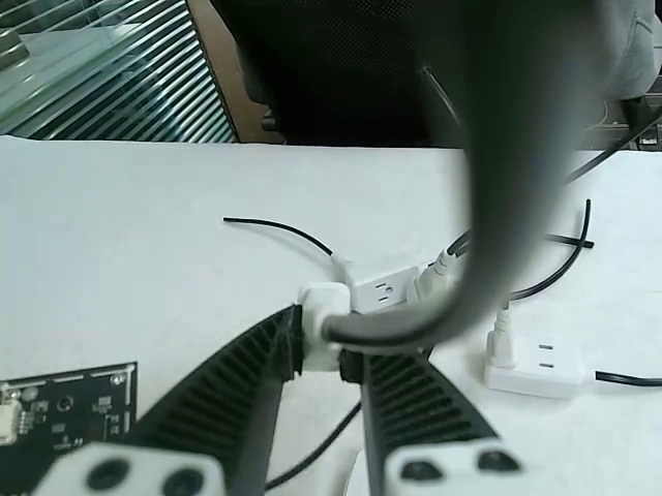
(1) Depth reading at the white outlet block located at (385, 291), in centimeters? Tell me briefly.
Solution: Roughly 31.1 cm from the viewpoint.
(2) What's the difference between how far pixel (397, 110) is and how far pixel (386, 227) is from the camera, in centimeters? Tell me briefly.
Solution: Pixel (397, 110) is 18.4 cm farther back.
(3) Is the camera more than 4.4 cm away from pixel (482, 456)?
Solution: yep
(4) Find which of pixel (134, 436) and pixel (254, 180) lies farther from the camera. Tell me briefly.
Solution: It would be pixel (254, 180).
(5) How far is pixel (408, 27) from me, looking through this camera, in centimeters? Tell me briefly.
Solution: The camera is 47.3 cm from pixel (408, 27).
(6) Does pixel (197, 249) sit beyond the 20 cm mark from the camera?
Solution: yep
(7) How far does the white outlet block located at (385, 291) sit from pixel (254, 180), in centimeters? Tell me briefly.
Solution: About 20.7 cm, straight-line.
